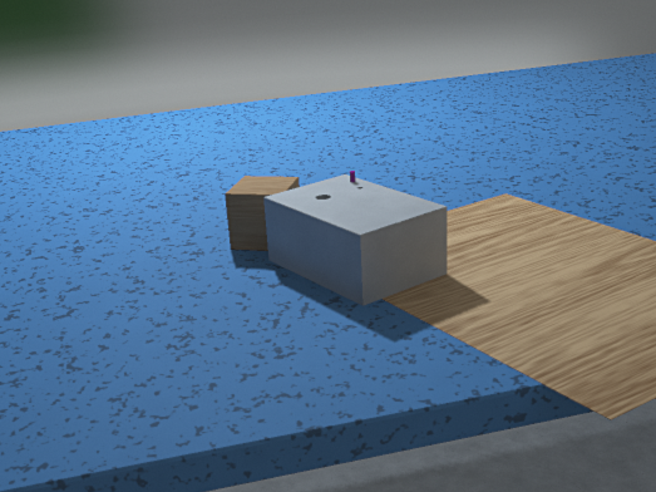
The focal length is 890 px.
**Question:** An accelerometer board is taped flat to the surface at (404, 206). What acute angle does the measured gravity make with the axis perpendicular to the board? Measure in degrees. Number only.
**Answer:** 0

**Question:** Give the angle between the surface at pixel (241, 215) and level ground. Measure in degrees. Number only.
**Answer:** 90

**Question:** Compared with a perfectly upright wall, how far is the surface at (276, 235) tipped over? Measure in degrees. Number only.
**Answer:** 0

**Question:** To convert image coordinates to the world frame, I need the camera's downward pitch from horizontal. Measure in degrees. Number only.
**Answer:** 21

